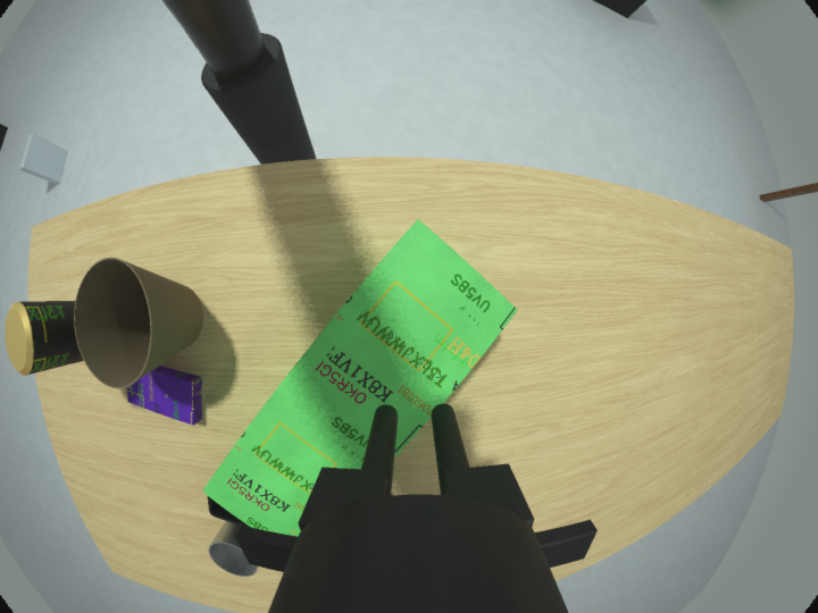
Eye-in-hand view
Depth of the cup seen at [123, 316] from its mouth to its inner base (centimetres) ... 9.0
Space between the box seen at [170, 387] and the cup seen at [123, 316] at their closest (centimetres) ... 1.9
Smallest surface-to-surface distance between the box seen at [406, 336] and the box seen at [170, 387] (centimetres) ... 4.2
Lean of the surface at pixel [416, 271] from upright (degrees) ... 90
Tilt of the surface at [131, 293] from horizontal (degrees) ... 81
